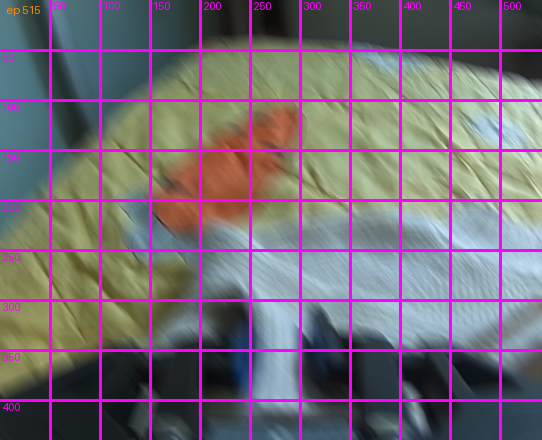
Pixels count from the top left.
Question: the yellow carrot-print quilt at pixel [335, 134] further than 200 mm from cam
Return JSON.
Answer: {"answer": true}

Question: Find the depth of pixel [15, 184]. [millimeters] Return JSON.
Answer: {"answer_mm": 612}

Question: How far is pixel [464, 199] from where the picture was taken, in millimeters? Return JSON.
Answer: {"answer_mm": 280}

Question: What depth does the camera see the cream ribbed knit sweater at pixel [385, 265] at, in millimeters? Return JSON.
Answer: {"answer_mm": 228}

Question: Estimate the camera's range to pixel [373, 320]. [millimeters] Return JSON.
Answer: {"answer_mm": 182}

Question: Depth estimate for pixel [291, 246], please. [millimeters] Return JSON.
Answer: {"answer_mm": 244}

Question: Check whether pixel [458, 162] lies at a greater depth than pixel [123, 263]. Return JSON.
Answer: {"answer": true}

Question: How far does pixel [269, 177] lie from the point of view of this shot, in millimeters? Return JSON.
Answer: {"answer_mm": 308}

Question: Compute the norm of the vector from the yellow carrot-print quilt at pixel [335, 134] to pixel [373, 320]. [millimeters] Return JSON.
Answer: {"answer_mm": 216}

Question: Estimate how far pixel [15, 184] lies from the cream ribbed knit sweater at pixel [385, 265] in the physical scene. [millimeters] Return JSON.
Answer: {"answer_mm": 693}

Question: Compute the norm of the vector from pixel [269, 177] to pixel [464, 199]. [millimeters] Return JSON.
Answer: {"answer_mm": 163}

